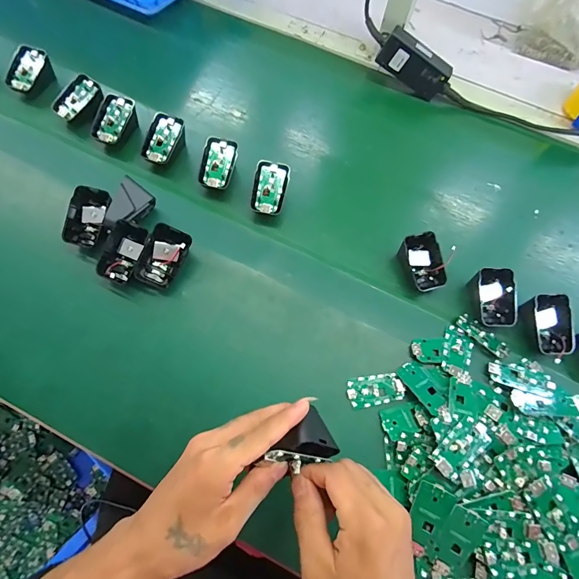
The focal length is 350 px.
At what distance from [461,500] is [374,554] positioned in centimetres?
16.6

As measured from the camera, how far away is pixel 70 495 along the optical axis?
25.12 inches

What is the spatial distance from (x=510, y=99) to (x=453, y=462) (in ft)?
2.02

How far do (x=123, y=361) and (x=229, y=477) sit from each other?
21.2 cm

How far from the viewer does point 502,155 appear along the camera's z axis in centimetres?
63.9

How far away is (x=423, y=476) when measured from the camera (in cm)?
34.0

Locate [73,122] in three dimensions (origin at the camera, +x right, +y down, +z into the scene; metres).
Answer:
(-0.311, -0.241, 0.511)

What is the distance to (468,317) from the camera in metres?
0.43

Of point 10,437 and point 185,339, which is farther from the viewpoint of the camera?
point 10,437

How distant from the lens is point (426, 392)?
37.5cm

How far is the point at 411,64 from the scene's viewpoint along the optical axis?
0.56 m

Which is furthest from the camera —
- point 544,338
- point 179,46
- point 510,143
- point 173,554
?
point 179,46

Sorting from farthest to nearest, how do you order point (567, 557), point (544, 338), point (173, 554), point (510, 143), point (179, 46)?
point (179, 46), point (510, 143), point (544, 338), point (567, 557), point (173, 554)

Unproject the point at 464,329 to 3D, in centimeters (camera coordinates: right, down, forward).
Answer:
(20.5, 4.7, 41.6)

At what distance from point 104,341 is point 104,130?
0.30 meters

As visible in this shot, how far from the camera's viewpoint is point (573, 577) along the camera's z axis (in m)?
0.32

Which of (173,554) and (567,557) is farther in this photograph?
(567,557)

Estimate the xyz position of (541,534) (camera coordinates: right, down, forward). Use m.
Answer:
(0.233, 0.226, 0.328)

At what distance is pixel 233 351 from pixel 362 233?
0.50m

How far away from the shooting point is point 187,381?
389 millimetres

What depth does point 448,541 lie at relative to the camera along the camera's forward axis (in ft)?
1.06

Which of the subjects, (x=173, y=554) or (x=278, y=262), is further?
(x=278, y=262)

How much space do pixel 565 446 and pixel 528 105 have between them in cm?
54.8
